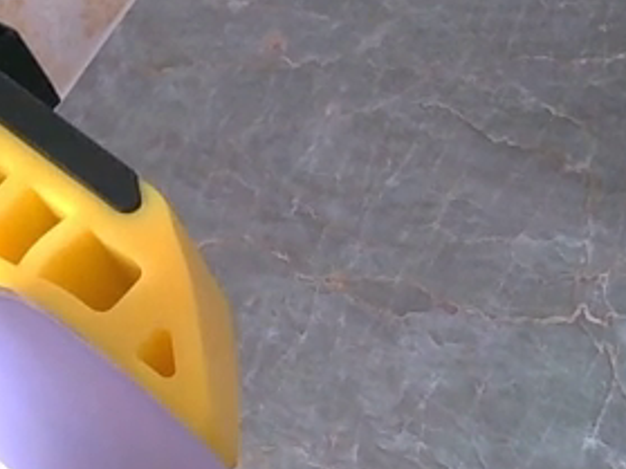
1. Tell me the distance between the camera and the point at [514, 299].
That's 37.3 centimeters.
2. Please report the distance between the lens and the point at [342, 463].
About 38.4 centimeters from the camera.
3. Along the viewing direction, how far away is the point at [86, 355]?
Somewhere near 10.1 centimeters.
4. How far does the camera sit from the point at [366, 30]?
The point at [366, 30] sits about 50.1 centimeters away.
5. The point at [272, 167] — depth?
Depth: 49.7 centimeters.
6. Estimate how far from the lens the point at [591, 10] is.
41.9 centimeters, roughly.
7. Quick sanity check: the point at [234, 225] more than 80 centimeters out from the camera? (yes/no)
No.
